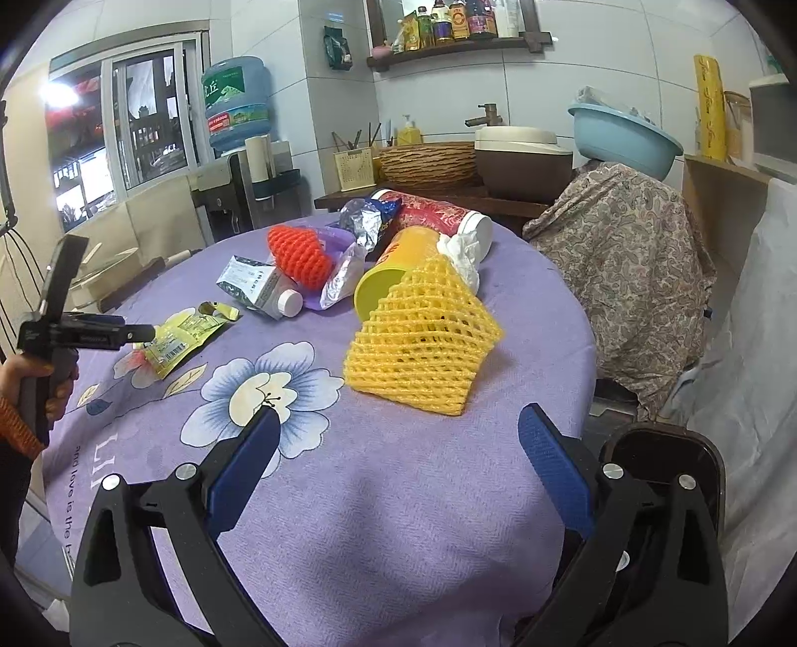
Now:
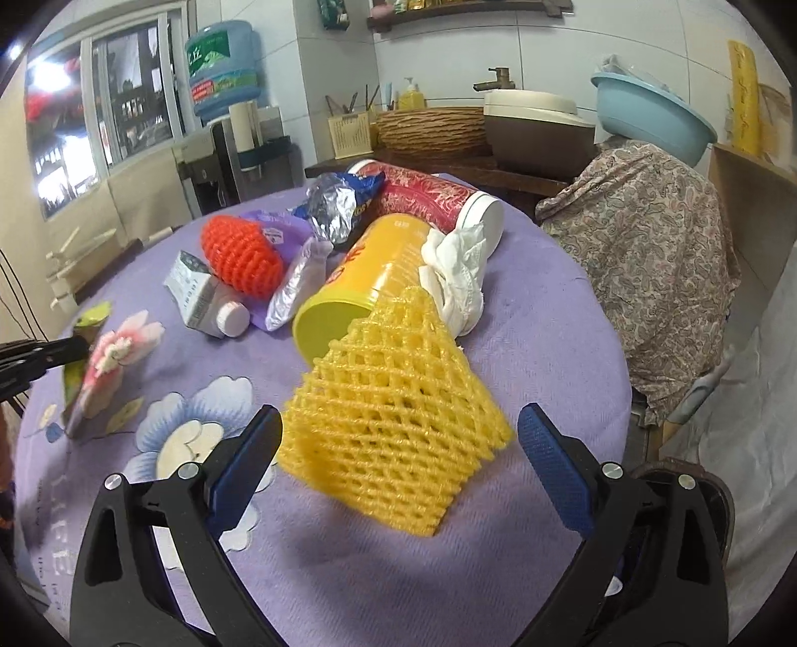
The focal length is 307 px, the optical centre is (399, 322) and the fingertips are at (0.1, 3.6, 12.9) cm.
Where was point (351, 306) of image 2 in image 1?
[400, 272]
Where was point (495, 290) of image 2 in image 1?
[487, 279]
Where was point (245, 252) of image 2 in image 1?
[307, 249]
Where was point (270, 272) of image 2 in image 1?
[325, 266]
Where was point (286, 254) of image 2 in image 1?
[331, 256]
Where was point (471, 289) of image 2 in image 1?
[471, 270]
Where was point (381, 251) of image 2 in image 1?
[410, 247]
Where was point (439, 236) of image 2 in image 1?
[447, 237]
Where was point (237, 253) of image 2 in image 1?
[301, 250]
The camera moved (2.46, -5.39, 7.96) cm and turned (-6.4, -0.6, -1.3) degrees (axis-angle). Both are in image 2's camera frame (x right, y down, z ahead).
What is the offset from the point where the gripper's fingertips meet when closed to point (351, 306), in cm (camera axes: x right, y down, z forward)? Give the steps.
Match in image 1: (400, 272)
Lens distortion: small
With the camera's turn undone = (400, 272) rotated by (6.4, 0.6, 1.3) degrees = (405, 236)
Shift in y = 236 - 306 = -70 px
Pixels from centre = 236 - 322 = -86 px
Depth = (focal length * move down - pixels from centre * move ahead) / shift = (307 * (-5.39) - (-86) * 7.96) / (-70) = (-1654.73 - (-684.56)) / (-70) = -970.17 / (-70) = 13.9 cm
Right of the camera = (x - centre x) * depth / focal length = (351 - 399) * 13.9 / 307 = -2.2 cm
Down from the camera = (y - centre y) * depth / focal length = (306 - 322) * 13.9 / 307 = -0.7 cm
From the fingertips = (right, down, depth) - fingertips = (-2.2, -0.7, 13.9) - (0.1, 3.6, 12.9) = (-2.3, -4.3, 1.0) cm
Between the fingers? no
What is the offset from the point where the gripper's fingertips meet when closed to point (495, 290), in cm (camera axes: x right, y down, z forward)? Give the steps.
Match in image 1: (487, 279)
Lens distortion: small
With the camera's turn undone = (487, 279) rotated by (6.4, 0.6, 1.3) degrees = (494, 245)
Shift in y = 245 - 290 = -45 px
Pixels from centre = 245 - 322 = -77 px
Depth = (focal length * move down - pixels from centre * move ahead) / shift = (307 * (-5.39) - (-77) * 7.96) / (-45) = (-1654.73 - (-612.92)) / (-45) = -1041.81 / (-45) = 23.2 cm
Right of the camera ~ 7.5 cm
Down from the camera ~ -2.5 cm
From the fingertips = (right, down, depth) - fingertips = (7.5, -2.5, 23.2) - (0.1, 3.6, 12.9) = (7.4, -6.1, 10.3) cm
Between the fingers? no
